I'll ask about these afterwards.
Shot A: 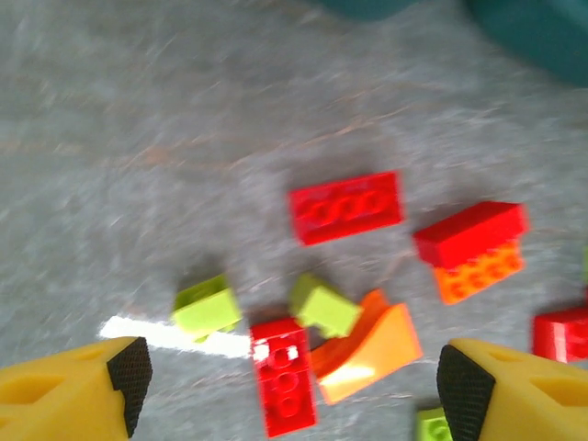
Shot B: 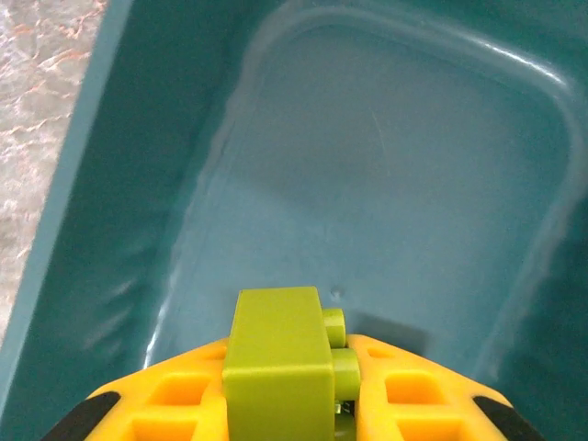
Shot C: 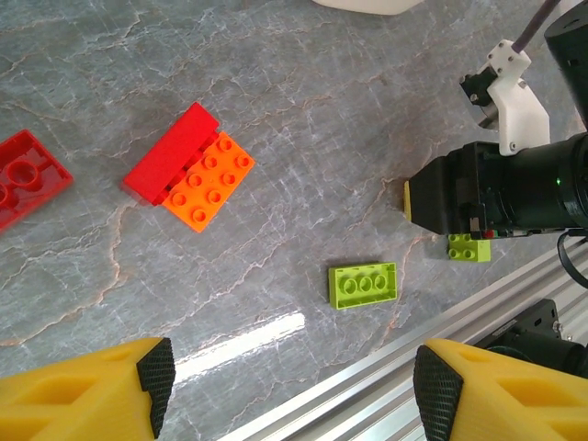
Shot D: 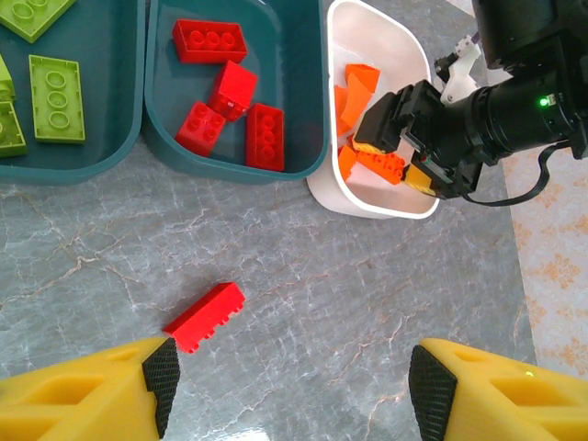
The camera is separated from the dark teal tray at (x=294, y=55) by 39.1 centimeters.
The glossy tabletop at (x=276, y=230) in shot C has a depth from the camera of 27.0 centimeters.
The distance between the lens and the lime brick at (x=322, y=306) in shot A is 20.1 centimeters.
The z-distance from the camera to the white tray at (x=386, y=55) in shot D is 46.8 centimeters.
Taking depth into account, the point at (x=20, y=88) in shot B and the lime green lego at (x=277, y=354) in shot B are 16.0 centimeters apart.
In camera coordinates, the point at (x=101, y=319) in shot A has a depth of 20.5 centimeters.
